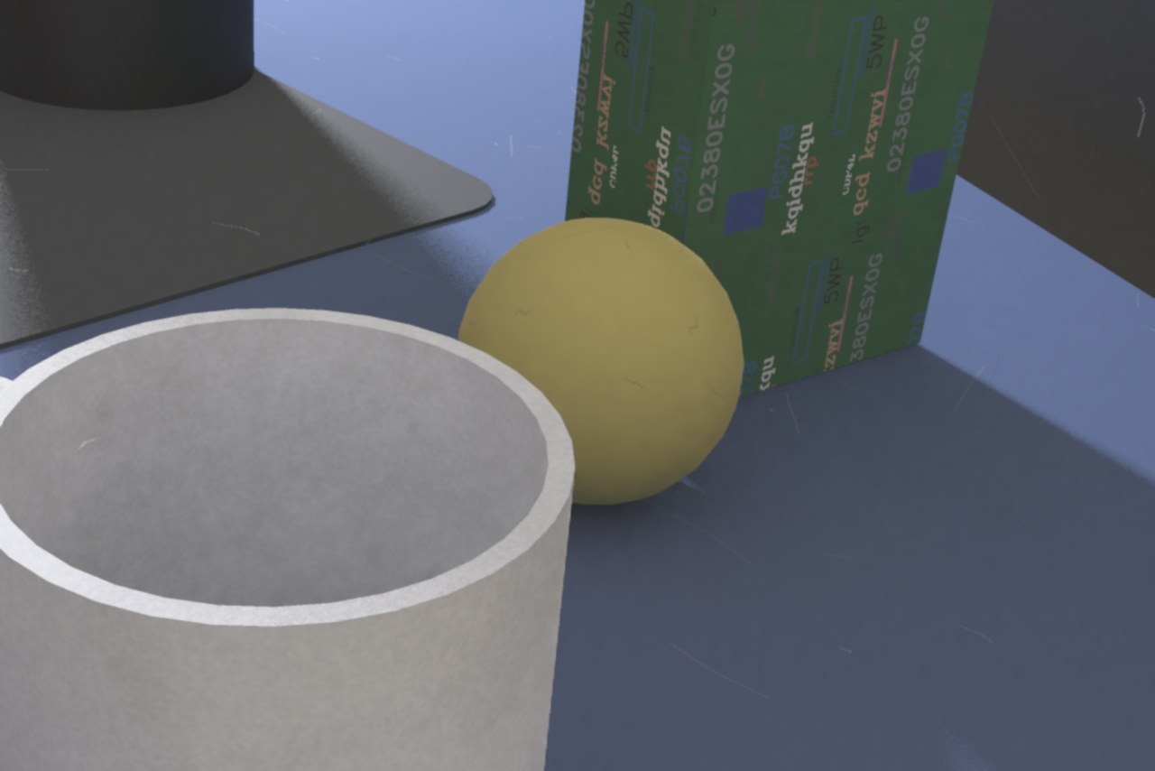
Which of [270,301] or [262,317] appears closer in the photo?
[262,317]

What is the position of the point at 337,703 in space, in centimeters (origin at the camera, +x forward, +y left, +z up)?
(15.9, 2.4, -3.1)

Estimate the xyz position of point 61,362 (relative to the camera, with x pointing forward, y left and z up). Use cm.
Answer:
(19.3, 6.2, 0.3)

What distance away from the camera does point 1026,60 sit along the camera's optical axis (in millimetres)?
566

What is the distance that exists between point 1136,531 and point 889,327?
0.271 feet

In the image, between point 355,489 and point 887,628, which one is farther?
point 887,628

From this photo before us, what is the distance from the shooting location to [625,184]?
348 mm

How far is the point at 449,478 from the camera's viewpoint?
0.212 metres

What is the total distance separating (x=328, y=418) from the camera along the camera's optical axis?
0.705 feet

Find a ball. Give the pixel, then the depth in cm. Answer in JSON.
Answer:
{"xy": [615, 348], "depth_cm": 29.2}

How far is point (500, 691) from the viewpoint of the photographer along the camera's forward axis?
0.569 feet

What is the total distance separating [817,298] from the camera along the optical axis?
37.1 cm

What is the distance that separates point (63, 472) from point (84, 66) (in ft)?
1.045

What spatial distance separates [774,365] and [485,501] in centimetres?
17.5

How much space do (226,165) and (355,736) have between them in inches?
12.83

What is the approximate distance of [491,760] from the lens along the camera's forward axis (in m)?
0.178

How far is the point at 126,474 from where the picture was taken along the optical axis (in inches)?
8.17

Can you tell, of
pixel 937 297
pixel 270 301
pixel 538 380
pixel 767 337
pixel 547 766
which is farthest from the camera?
pixel 937 297
